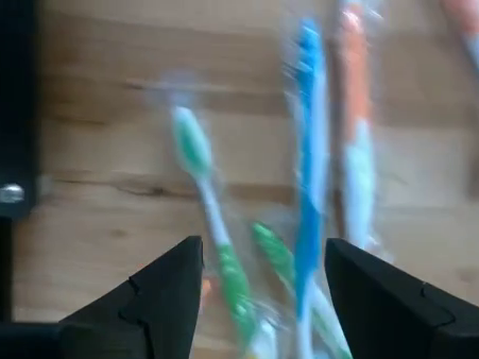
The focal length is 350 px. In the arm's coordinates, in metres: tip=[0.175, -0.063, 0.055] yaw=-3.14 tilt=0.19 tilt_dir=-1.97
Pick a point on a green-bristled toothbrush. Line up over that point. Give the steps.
Green-bristled toothbrush: pixel (272, 244)
Going straight down, the gripper lands at: (243, 214)
Offset right in the picture ≈ 0.013 m
Offset up in the picture ≈ -0.014 m
Picture right, in the arm's axes = (cos(yaw), sin(yaw)) = (cos(-3.14), sin(-3.14)) = (-1.000, -0.002)
Picture up, in the arm's axes = (-sin(yaw), cos(yaw)) = (0.002, -1.000)
Move = offset right * picture right + offset up * picture up = 0.013 * (-1.000, -0.002) + (-0.014) * (0.002, -1.000) = (-0.013, 0.014) m
Goal = tip + move = (0.175, -0.063) + (-0.013, 0.014) = (0.162, -0.049) m
Distance to move = sqrt((-0.013)^2 + 0.014^2) = 0.019 m
Lined up to begin with (within 0.02 m)? 0.019 < 0.02, so yes
